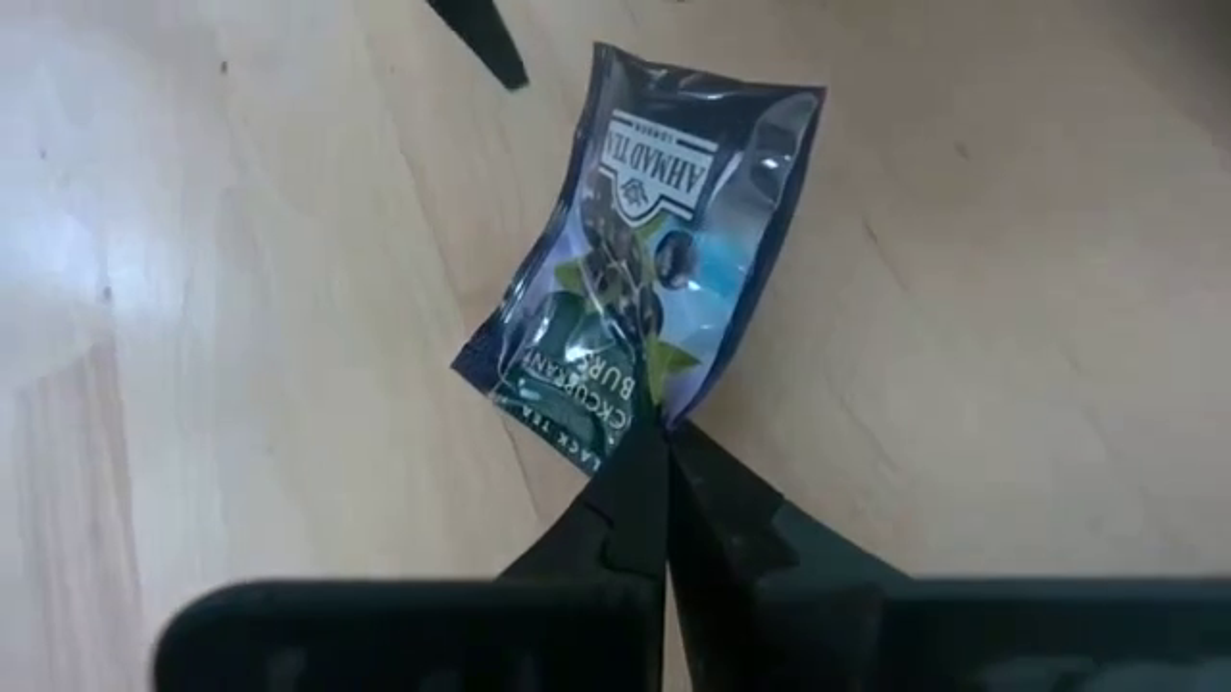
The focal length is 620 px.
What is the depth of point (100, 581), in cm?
14.5
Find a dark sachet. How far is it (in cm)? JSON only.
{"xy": [622, 316], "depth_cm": 11.4}
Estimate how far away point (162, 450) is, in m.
0.152
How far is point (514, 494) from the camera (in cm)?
12.4
